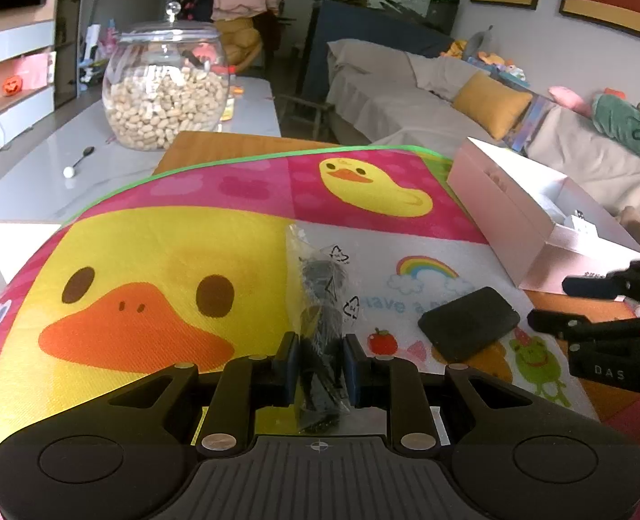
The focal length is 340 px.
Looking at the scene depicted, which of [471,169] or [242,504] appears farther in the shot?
[471,169]

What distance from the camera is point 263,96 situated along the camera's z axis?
106.0 cm

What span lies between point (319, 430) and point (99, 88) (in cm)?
346.2

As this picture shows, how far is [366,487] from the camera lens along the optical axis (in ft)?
0.155

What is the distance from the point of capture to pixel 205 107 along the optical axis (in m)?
0.571

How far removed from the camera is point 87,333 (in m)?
0.141

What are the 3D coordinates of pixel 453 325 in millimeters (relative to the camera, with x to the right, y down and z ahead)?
(85, 41, 200)

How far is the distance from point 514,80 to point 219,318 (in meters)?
1.806

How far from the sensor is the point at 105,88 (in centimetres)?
49.5

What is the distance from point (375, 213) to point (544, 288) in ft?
0.559

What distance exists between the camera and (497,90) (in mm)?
1209

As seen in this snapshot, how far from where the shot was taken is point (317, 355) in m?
0.130

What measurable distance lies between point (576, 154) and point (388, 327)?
4.031 feet

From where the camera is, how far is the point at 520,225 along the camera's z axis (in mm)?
258

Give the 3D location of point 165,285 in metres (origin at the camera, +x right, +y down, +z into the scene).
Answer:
(-0.087, 0.014, 0.177)

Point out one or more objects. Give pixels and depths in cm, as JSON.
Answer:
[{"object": "black slab", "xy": [469, 323], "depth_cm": 20.3}, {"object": "wooden table", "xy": [227, 145], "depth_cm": 37.4}, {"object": "duck-patterned mat", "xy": [146, 253], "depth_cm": 19.4}, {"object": "open pink box", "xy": [520, 217], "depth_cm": 25.8}]

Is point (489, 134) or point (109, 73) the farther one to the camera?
point (489, 134)
